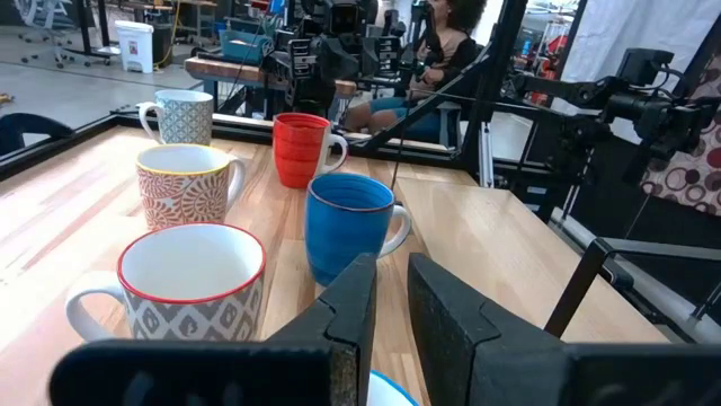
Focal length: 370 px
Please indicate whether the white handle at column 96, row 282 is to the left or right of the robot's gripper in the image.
left
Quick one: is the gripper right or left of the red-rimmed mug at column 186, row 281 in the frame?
right
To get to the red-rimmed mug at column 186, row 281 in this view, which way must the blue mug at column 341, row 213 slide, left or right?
left
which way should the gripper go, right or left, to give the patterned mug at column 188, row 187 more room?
right
